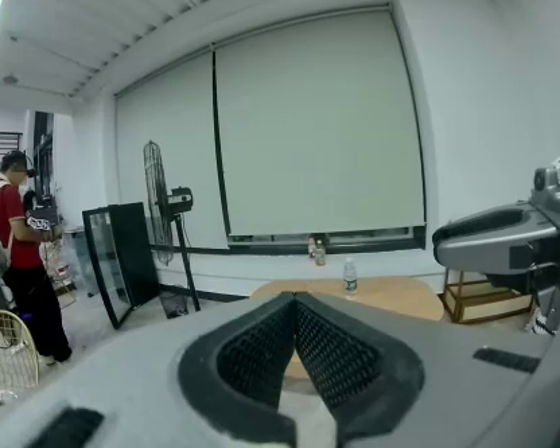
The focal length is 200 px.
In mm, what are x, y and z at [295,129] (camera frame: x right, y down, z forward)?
(122, -771, 1546)

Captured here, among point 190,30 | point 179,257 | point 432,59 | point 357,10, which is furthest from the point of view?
point 179,257

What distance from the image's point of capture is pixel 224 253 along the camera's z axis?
217.1cm

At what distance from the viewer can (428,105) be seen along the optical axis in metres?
1.05

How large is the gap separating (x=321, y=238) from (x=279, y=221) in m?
0.39

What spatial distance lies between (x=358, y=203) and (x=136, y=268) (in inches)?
86.99

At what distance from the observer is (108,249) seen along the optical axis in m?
1.65

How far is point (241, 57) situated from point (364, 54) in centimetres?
111.5

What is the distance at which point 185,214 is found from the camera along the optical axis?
2.07m

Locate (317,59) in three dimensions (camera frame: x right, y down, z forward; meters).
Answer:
(0.297, -1.362, 1.348)

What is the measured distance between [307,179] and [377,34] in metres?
1.42

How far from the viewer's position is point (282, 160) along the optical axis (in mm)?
1640

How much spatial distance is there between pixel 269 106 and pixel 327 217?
1.07 meters

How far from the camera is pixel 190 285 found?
1.35 meters

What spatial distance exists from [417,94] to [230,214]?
6.200ft

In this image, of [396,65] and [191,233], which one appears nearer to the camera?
[396,65]

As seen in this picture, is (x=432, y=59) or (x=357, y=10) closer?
(x=432, y=59)

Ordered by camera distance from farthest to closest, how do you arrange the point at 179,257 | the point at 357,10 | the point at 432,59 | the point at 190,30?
the point at 179,257 > the point at 190,30 > the point at 357,10 > the point at 432,59

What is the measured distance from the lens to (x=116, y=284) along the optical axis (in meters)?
1.75

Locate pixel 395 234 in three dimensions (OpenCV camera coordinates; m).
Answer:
(1.071, 0.123, 1.749)

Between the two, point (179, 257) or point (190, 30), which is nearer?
point (190, 30)

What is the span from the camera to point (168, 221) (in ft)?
3.88

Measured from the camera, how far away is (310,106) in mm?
1466
